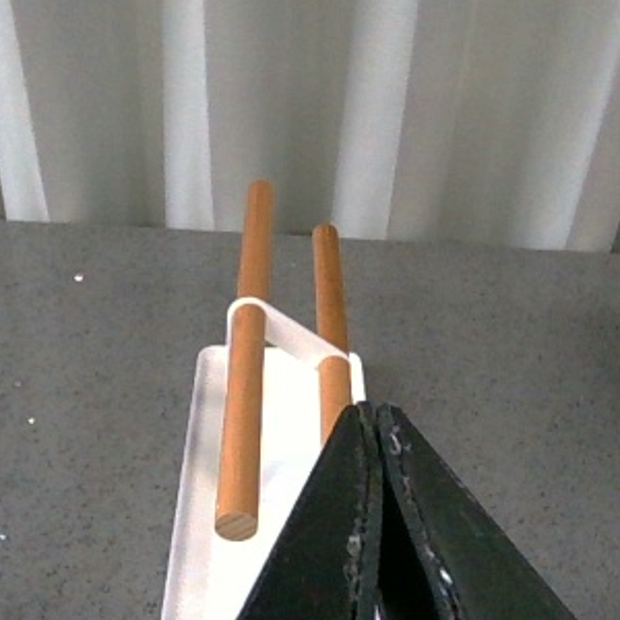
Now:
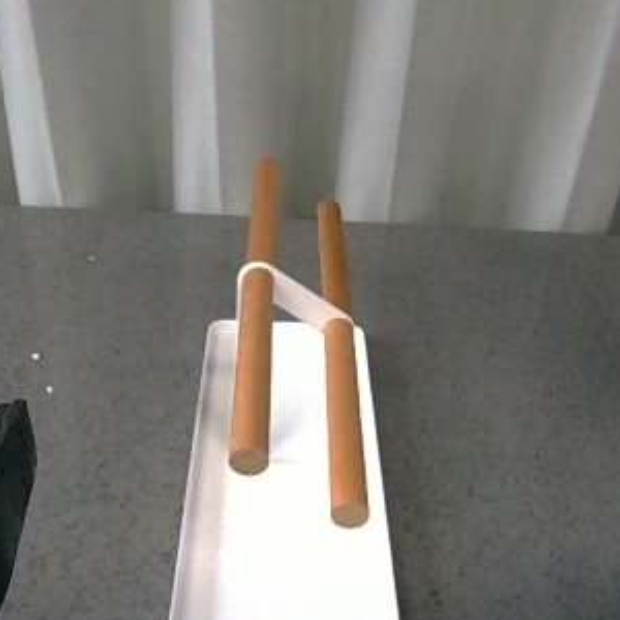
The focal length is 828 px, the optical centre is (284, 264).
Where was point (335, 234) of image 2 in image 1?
[331, 260]
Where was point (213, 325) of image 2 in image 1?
[204, 351]
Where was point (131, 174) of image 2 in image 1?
[121, 188]
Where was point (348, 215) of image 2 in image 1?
[345, 233]
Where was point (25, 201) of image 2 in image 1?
[11, 215]
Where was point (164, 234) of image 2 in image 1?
[154, 252]
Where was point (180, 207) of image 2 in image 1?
[172, 223]
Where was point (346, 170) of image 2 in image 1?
[343, 186]
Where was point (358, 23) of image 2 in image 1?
[357, 35]
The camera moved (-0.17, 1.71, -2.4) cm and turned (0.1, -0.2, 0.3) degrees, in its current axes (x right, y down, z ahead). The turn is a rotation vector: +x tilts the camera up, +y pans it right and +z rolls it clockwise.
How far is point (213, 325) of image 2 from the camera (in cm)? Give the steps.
Match in image 1: (204, 351)
Lens distortion: small
Corrected for the turn = (204, 351) rotated by (-0.1, 0.2, -0.3) degrees = (207, 353)
Shift in y = 353 - 325 = 28 px
Pixels from centre = 353 - 264 = 89 px
Depth = (focal length * move down - pixels from centre * move ahead) / shift = (828 * 1.71 - 89 * (-2.4)) / 28 = (1415.88 - (-213.6)) / 28 = 1629.48 / 28 = 58.2 cm
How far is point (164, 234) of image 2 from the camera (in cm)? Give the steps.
Match in image 1: (154, 252)
Lens distortion: small
Corrected for the turn = (154, 252) rotated by (-0.1, 0.2, -0.3) degrees = (157, 254)
Shift in y = 254 - 234 = 20 px
Pixels from centre = 254 - 264 = -10 px
Depth = (focal length * move down - pixels from centre * move ahead) / shift = (828 * 1.71 - (-10) * (-2.4)) / 20 = (1415.88 - 24) / 20 = 1391.88 / 20 = 69.6 cm
